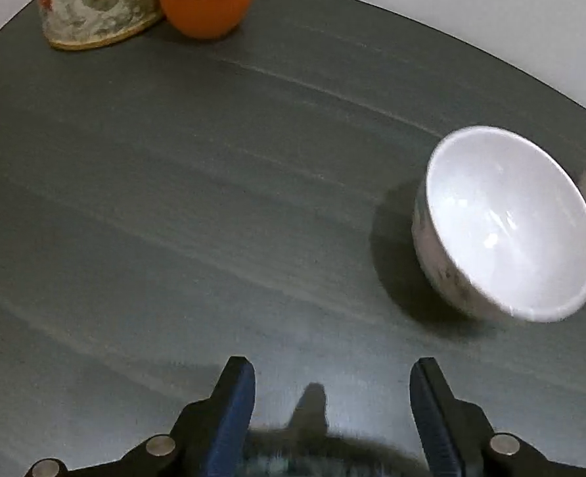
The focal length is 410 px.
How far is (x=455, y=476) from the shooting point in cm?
6.7

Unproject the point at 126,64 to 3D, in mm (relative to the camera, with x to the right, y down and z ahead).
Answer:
(-135, -138, 285)

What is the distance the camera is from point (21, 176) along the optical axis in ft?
0.773

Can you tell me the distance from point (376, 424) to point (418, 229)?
0.342 ft

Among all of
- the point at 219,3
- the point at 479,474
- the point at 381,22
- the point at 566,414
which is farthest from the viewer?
the point at 381,22

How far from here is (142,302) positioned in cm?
21.0

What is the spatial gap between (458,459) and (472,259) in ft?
0.607

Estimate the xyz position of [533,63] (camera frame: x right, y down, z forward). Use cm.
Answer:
(23.5, -18.2, 33.2)

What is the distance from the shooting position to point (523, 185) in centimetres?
22.0

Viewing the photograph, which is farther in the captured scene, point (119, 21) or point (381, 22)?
point (381, 22)

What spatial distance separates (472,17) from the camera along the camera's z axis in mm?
323

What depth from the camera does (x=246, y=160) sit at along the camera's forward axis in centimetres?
25.5

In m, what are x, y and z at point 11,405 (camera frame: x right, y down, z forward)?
(-0.162, 0.089, 0.175)

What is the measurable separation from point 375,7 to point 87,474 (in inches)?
16.29

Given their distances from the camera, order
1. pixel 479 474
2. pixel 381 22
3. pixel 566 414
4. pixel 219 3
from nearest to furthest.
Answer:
pixel 479 474 → pixel 566 414 → pixel 219 3 → pixel 381 22

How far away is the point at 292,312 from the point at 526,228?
15.5cm

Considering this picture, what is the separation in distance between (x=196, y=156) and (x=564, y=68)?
0.358 metres

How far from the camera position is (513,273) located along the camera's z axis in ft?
0.746

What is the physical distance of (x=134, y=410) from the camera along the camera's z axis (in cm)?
18.5

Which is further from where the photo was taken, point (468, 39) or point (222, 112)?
point (468, 39)

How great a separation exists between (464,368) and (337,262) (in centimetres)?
9.7

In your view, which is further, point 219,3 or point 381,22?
point 381,22

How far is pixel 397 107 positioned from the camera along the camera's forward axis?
291mm
